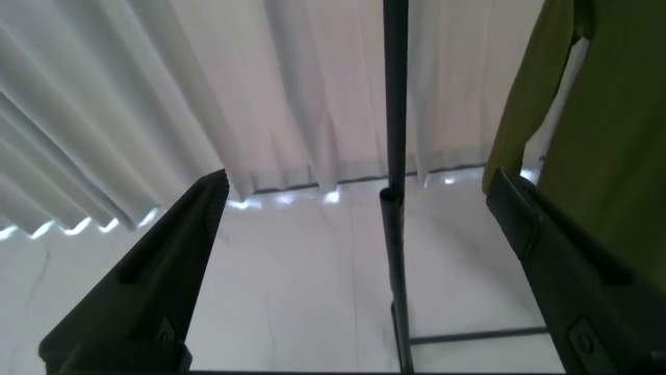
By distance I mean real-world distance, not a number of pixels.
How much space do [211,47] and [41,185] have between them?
1.00m

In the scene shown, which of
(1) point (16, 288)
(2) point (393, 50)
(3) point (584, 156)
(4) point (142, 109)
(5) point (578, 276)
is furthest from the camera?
(1) point (16, 288)

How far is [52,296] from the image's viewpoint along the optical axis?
137.1cm

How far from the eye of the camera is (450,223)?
128.0 cm

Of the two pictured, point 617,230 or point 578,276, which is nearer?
point 578,276

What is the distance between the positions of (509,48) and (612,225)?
2.559ft

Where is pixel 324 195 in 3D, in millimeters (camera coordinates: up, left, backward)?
(-25, 30, -1474)

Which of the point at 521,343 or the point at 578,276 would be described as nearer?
the point at 578,276

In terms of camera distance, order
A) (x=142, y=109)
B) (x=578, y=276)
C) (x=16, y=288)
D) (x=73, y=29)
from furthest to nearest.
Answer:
1. (x=16, y=288)
2. (x=142, y=109)
3. (x=73, y=29)
4. (x=578, y=276)

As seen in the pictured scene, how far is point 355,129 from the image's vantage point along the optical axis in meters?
1.34

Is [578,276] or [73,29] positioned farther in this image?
[73,29]

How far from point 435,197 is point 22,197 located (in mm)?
1743

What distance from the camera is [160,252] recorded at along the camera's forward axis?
0.15 m

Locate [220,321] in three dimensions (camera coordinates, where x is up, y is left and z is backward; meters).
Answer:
(-0.457, 0.385, -1.170)

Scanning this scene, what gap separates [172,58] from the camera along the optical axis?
105.5 cm

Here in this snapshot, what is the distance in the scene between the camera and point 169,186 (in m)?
1.43

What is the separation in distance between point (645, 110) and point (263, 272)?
1.15m

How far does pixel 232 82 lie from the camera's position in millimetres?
1159

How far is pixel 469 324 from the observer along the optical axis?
1.02 metres

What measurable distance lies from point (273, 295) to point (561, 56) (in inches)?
42.07

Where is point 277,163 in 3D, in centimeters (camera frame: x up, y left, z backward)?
(11.2, 22.8, -143.6)

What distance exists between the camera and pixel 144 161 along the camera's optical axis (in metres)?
1.32

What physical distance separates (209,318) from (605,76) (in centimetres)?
123.6
